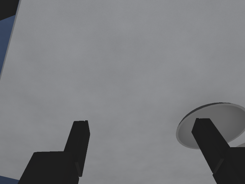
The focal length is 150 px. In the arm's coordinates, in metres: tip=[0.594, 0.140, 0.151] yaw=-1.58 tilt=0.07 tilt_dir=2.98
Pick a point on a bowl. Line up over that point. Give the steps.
Bowl: pixel (220, 117)
Spot straight below the gripper: (133, 69)
Error right in the image ~ 0.120 m
Error up in the image ~ -0.072 m
Image right, in the arm's axes = (cos(yaw), sin(yaw)) = (cos(-1.58), sin(-1.58)) = (-0.009, -1.000)
Image up, in the arm's axes = (-sin(yaw), cos(yaw)) = (1.000, -0.009)
Move = error right * image right + error up * image up = 0.120 * (-0.009, -1.000) + (-0.072) * (1.000, -0.009) = (-0.073, -0.119) m
Target = tip + move = (0.594, 0.140) + (-0.073, -0.119) = (0.521, 0.021) m
Distance to move = sqrt((-0.073)**2 + (-0.119)**2) = 0.140 m
Lined up already (within 0.02 m)? 0.140 >= 0.02, so no
